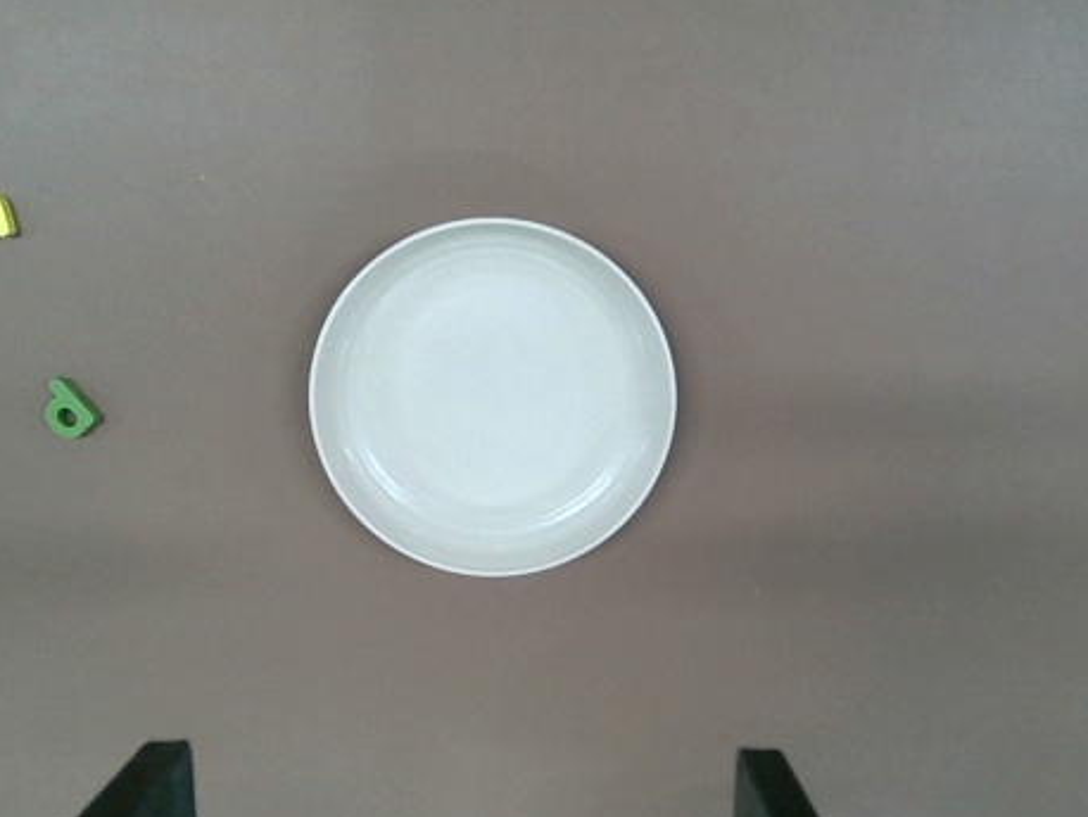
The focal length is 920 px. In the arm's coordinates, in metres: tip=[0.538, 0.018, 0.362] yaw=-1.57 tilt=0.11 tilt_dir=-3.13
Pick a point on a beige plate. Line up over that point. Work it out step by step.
Beige plate: pixel (492, 397)
Where the gripper would land: (506, 394)
Offset right in the picture ≈ -0.008 m
Offset up in the picture ≈ -0.002 m
Picture right, in the arm's axes = (cos(yaw), sin(yaw)) = (cos(-1.57), sin(-1.57)) = (0.001, -1.000)
Picture up, in the arm's axes = (-sin(yaw), cos(yaw)) = (1.000, 0.001)
Move = offset right × picture right + offset up × picture up = -0.008 × (0.001, -1.000) + (-0.002) × (1.000, 0.001) = (-0.002, 0.008) m
Goal = tip + move = (0.538, 0.018) + (-0.002, 0.008) = (0.536, 0.026) m
Distance to move = √((-0.002)² + 0.008²) = 0.008 m
Lined up to begin with (within 0.02 m)? 0.008 < 0.02, so yes
